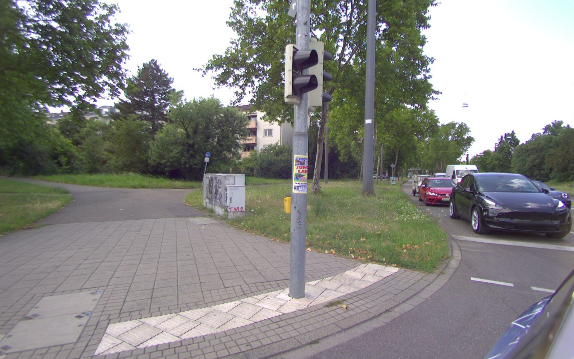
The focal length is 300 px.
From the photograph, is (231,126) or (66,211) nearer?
(66,211)

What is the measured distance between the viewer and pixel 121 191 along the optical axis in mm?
18893

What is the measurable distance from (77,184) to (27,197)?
11.6 m

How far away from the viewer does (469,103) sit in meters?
28.0

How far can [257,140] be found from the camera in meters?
55.0

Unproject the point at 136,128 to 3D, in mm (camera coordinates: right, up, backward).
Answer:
(-16361, 5118, -33166)

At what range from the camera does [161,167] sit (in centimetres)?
3178

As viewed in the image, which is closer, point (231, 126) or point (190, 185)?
point (190, 185)

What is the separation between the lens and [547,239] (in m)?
7.08

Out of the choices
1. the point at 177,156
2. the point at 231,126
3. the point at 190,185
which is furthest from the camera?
the point at 231,126

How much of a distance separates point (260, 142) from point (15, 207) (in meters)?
44.6

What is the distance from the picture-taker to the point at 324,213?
962 cm

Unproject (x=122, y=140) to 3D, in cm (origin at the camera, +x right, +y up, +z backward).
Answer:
(-1832, 393, -3385)

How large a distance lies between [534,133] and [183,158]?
2668 inches

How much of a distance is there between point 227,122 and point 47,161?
22164 mm

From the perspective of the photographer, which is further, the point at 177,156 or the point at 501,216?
the point at 177,156

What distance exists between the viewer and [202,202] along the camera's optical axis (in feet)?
42.3

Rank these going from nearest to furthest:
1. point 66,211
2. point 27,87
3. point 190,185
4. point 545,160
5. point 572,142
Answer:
point 66,211, point 27,87, point 190,185, point 572,142, point 545,160

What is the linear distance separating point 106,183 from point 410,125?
109 ft

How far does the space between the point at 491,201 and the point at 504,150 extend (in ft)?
291

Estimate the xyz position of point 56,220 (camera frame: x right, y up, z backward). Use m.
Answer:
(-7.09, -1.33, -9.31)

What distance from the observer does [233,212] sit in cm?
970

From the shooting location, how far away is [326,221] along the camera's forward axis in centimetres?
824
